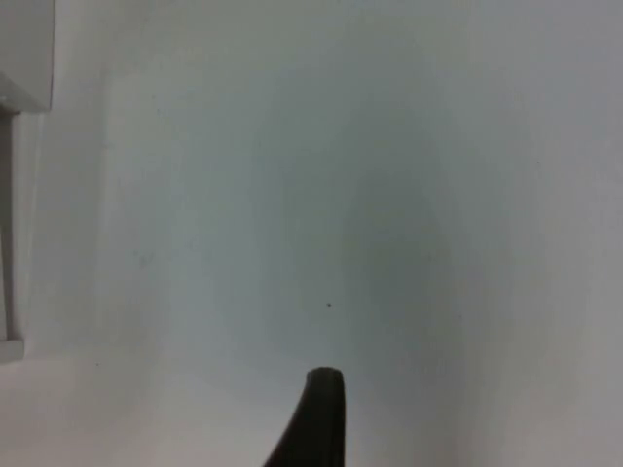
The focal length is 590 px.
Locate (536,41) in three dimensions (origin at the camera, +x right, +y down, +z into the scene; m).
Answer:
(0.138, -0.128, 0.366)

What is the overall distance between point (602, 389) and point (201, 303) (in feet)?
0.739

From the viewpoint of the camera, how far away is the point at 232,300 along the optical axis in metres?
0.342

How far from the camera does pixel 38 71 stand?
1.178ft

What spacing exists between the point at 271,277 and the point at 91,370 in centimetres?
11.3

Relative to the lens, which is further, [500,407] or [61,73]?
[61,73]

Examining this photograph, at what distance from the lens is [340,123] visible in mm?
361

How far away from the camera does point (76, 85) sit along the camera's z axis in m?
0.375

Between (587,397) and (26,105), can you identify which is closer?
(587,397)

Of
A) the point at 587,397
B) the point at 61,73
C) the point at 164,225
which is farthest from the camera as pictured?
the point at 61,73

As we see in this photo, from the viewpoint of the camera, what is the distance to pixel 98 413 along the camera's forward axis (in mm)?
333

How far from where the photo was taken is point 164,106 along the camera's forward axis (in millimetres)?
369

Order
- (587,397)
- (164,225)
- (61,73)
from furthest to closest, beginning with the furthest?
(61,73) → (164,225) → (587,397)

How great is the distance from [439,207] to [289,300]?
103 millimetres

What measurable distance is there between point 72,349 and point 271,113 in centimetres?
18.1

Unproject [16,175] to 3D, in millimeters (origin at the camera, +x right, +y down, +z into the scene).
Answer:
(-179, -46, 365)

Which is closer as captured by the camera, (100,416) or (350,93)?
(100,416)

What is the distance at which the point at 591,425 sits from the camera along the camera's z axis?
12.53 inches

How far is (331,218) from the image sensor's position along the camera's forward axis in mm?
349

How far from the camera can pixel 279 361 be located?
1.094 ft

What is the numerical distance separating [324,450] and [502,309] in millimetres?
269

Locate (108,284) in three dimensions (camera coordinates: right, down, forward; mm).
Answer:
(-118, 20, 347)

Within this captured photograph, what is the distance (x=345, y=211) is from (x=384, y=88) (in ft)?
0.269
